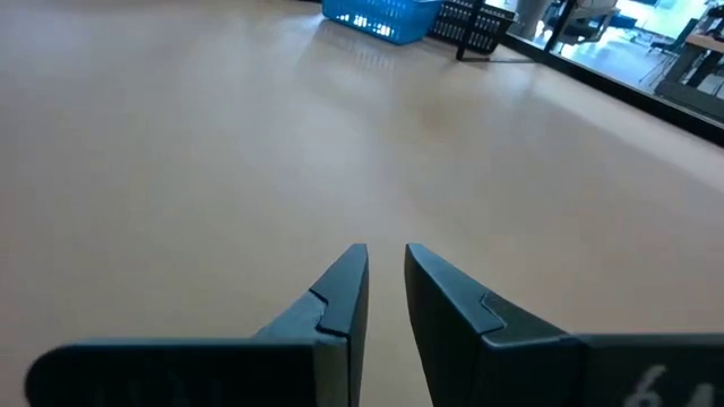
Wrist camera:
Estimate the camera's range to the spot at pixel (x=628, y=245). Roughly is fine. It's 23 centimeters away.
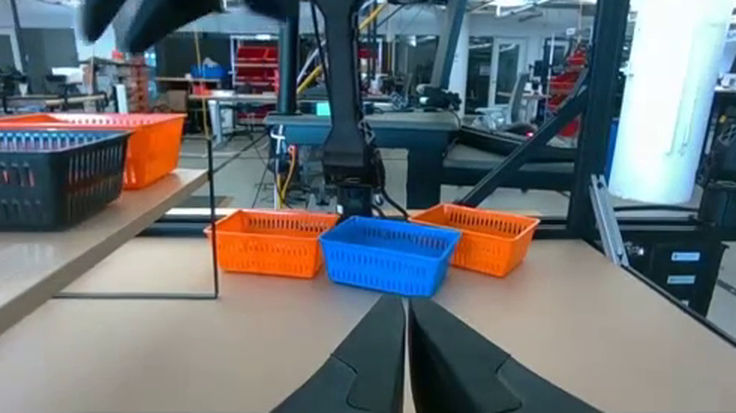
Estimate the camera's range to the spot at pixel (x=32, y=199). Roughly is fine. It's 37 centimeters away.
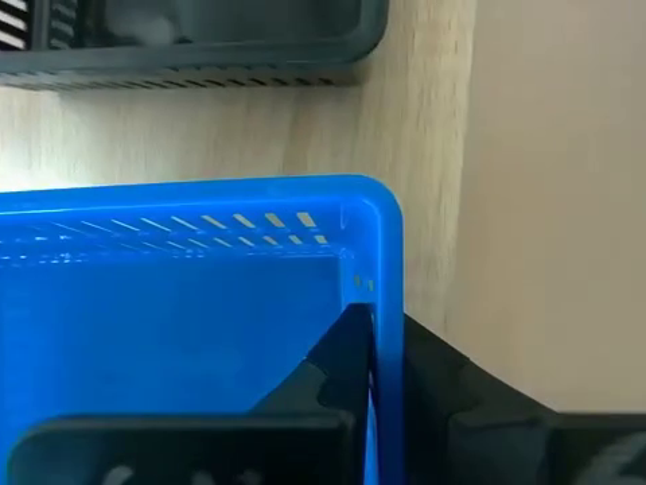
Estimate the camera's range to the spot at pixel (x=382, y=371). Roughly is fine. It's 8 centimeters away.
